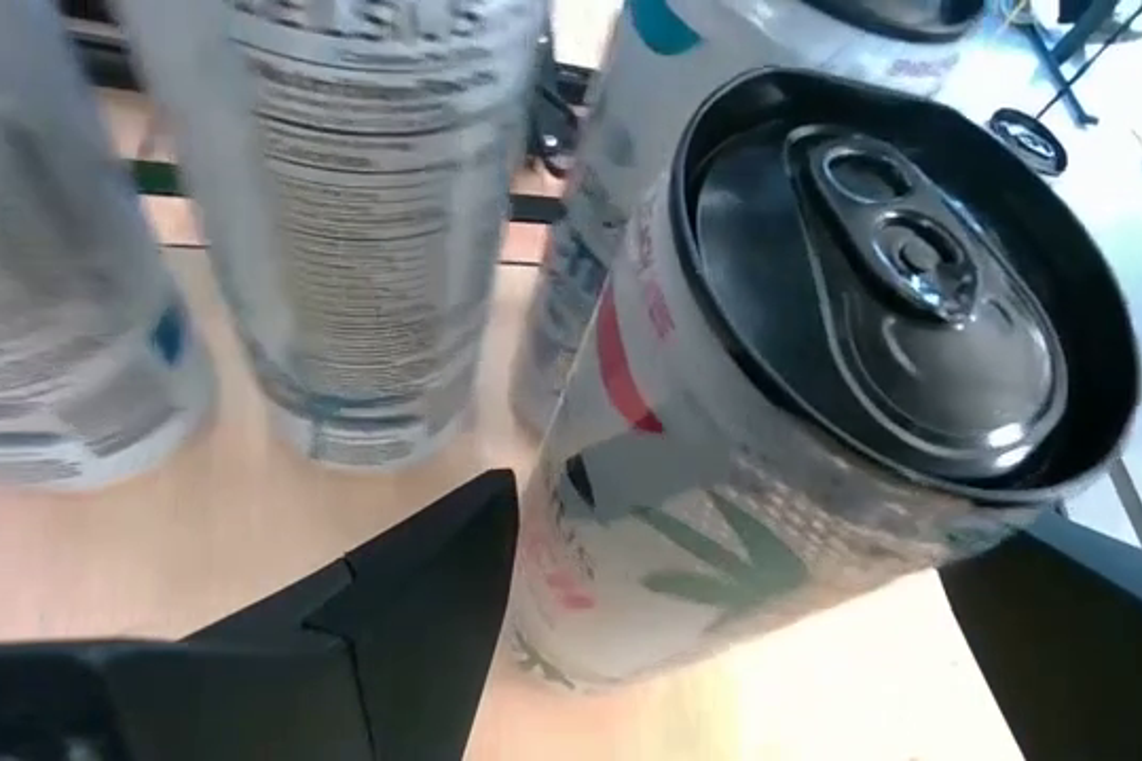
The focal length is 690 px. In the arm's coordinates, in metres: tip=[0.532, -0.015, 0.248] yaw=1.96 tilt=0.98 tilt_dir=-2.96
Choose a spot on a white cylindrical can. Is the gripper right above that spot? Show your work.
White cylindrical can: pixel (100, 387)
Spot straight below the gripper: (741, 496)
Offset right in the image ≈ -0.118 m
Offset up in the image ≈ 0.030 m
Image right, in the arm's axes = (cos(yaw), sin(yaw)) = (cos(1.96), sin(1.96)) = (-0.379, 0.925)
Image up, in the arm's axes = (-sin(yaw), cos(yaw)) = (-0.925, -0.379)
Move = offset right * image right + offset up * image up = -0.118 * (-0.379, 0.925) + 0.030 * (-0.925, -0.379) = (0.017, -0.121) m
Target = tip + move = (0.532, -0.015) + (0.017, -0.121) = (0.549, -0.136) m
Length of the move = sqrt(0.017^2 + (-0.121)^2) = 0.122 m
Lined up (within 0.02 m)? 0.122 >= 0.02, so no
